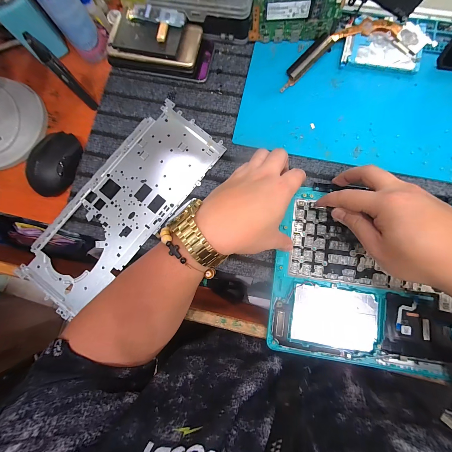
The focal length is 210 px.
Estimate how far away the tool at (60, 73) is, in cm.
29.7
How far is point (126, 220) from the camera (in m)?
0.316
